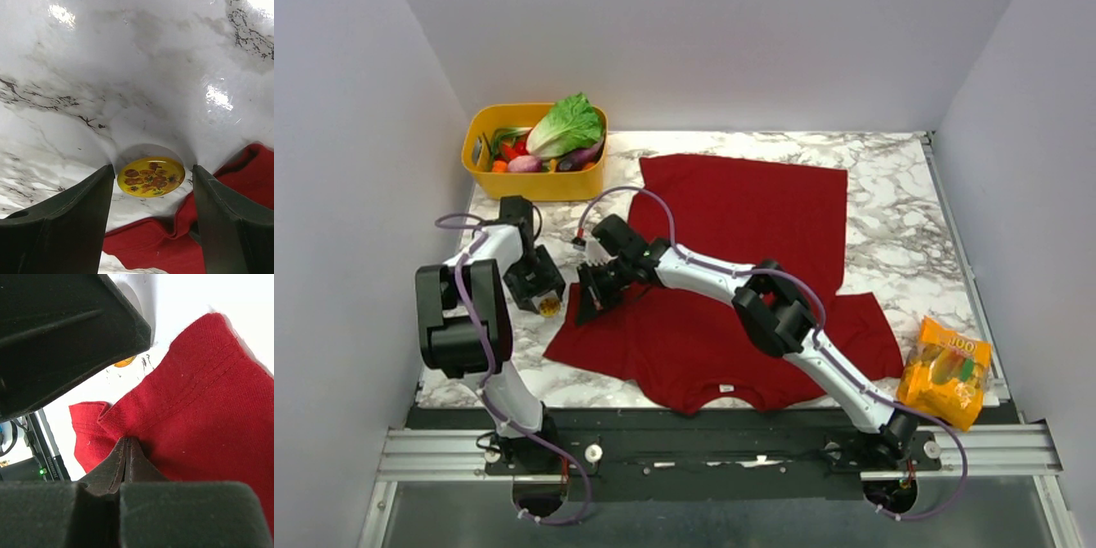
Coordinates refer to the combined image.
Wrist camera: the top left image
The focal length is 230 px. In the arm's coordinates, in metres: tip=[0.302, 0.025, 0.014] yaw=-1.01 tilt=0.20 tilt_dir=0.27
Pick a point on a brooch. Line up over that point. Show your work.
Brooch: pixel (150, 178)
Spot straight below the gripper: (152, 170)
Error right in the picture ≈ -0.001 m
Error up in the picture ≈ -0.005 m
Picture right, in the arm's axes = (cos(yaw), sin(yaw)) = (cos(-1.01), sin(-1.01)) = (0.532, -0.847)
Picture up, in the arm's axes = (-sin(yaw), cos(yaw)) = (0.847, 0.532)
Move = error right × picture right + error up × picture up = -0.001 × (0.532, -0.847) + (-0.005) × (0.847, 0.532) = (-0.005, -0.002) m
Target = tip + move = (0.302, 0.025) + (-0.005, -0.002) = (0.297, 0.023) m
Length of the move = √((-0.005)² + (-0.002)²) = 0.005 m
Lined up before the move (within 0.02 m)? 0.005 < 0.02, so yes
